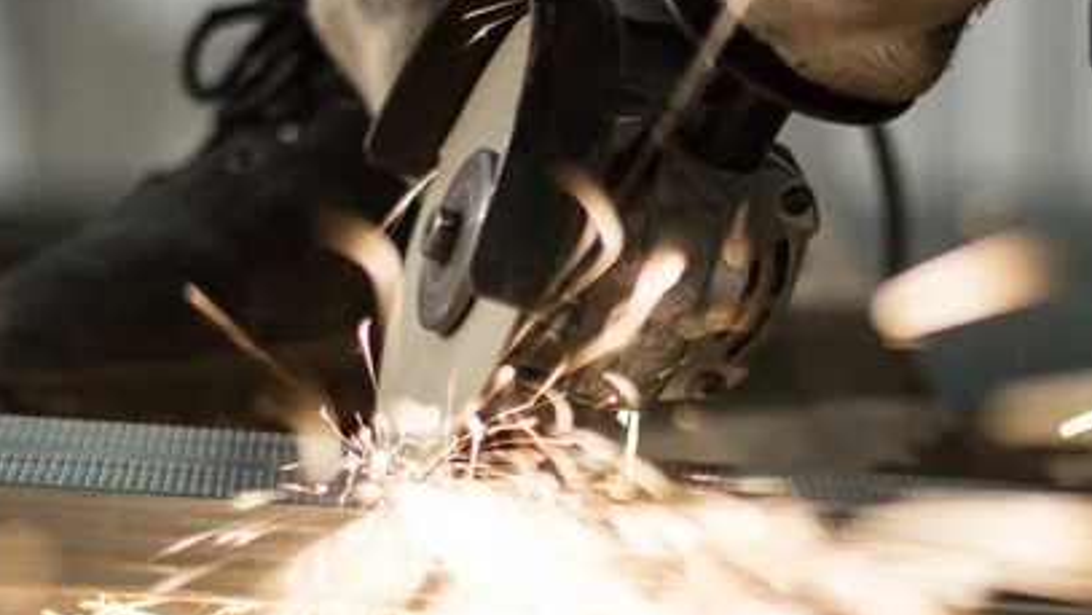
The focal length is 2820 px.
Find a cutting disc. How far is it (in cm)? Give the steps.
Pixel: (486, 323)
Edge pixels: (422, 431), (524, 17)
Size in the image = sqrt((524 - 422)**2 + (431 - 17)**2) = 426 px
Physical size ~ 10.9 cm
Depth = focal length * physical size / size in the image = 2820 * 10.9 / 426 = 72.2 cm
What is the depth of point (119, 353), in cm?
94.8
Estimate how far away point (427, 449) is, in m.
0.718
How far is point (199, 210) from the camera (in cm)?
97.5
